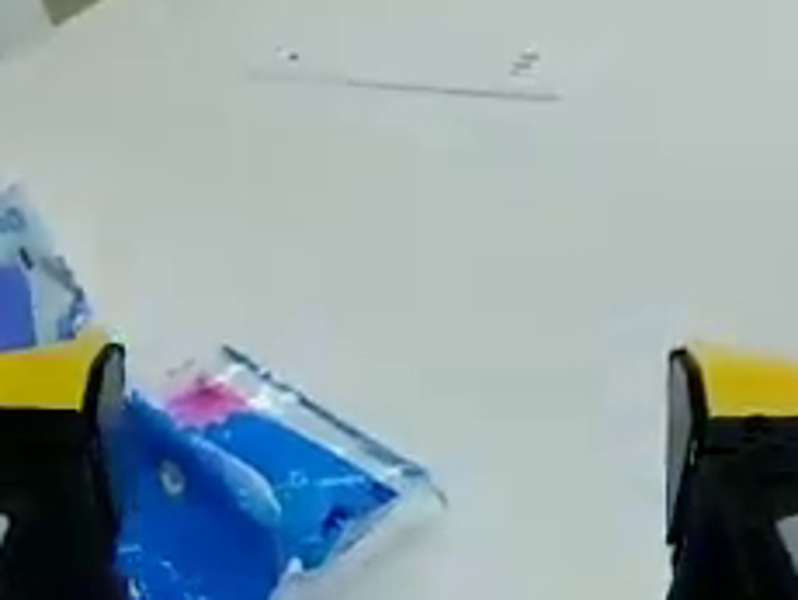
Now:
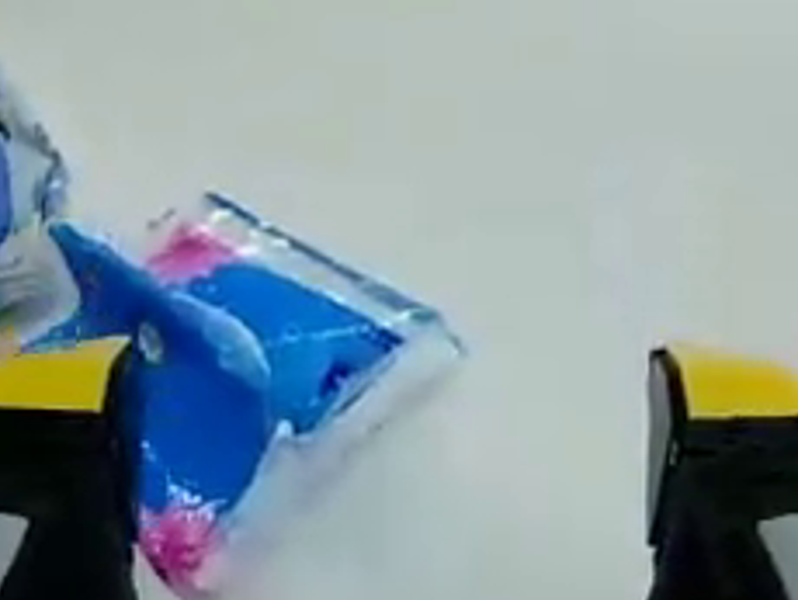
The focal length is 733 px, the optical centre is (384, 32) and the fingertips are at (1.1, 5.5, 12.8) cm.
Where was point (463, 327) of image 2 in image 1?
[447, 484]
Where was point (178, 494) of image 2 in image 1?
out of view
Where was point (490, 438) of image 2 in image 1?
[468, 577]
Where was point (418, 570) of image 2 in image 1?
out of view
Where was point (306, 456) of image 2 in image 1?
[312, 586]
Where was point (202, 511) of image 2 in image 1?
out of view
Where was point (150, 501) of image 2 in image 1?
out of view
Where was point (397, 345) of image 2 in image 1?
[390, 496]
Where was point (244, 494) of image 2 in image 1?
out of view
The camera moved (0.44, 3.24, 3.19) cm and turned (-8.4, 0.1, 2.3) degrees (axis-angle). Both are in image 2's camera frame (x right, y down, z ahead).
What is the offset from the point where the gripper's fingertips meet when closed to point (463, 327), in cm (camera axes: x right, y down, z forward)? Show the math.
In image 1: (447, 484)
Lens distortion: too large to triangulate
Depth by eye ≈ 20.1 cm
Right of the camera ≈ 2.3 cm
Down from the camera ≈ 8.6 cm
Offset = (right, down, depth) - fingertips = (2.3, 8.6, 20.1) - (1.1, 5.5, 12.8) = (1.2, 3.1, 7.3) cm
Between the fingers? no
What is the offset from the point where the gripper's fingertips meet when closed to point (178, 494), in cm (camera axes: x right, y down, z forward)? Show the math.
In image 1: out of view, so can't triangulate
Depth by eye ≈ 16.6 cm
Right of the camera ≈ -5.6 cm
Down from the camera ≈ 12.7 cm
Offset = (right, down, depth) - fingertips = (-5.6, 12.7, 16.6) - (1.1, 5.5, 12.8) = (-6.7, 7.2, 3.8) cm
Between the fingers? no
